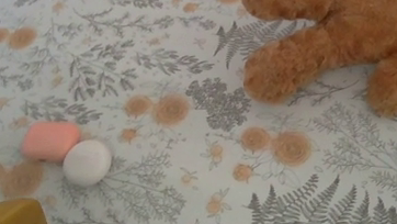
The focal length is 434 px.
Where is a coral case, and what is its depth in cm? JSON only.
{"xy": [50, 140], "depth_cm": 46.6}
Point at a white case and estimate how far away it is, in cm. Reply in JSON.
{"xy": [87, 161], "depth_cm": 44.7}
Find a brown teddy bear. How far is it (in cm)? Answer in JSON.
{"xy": [382, 25], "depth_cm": 45.6}
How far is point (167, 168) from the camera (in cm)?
45.5
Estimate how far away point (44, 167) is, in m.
0.470
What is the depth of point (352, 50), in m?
0.471
